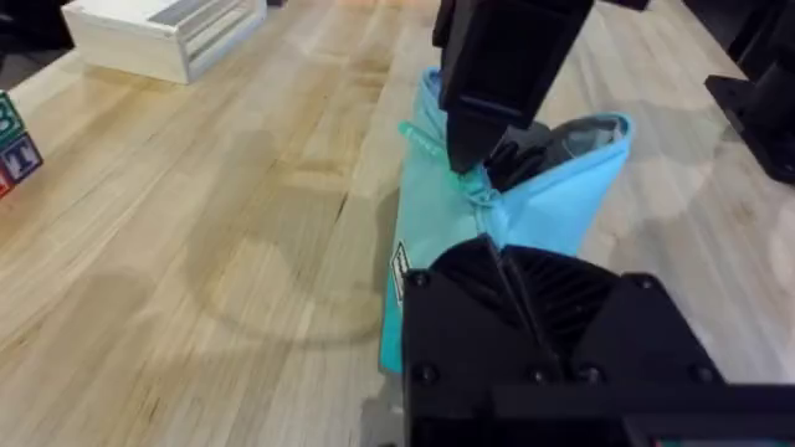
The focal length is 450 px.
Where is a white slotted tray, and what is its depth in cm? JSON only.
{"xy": [162, 31], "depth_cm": 40.9}
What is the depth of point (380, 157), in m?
0.41
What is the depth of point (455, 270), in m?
0.17
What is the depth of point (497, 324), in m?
0.14
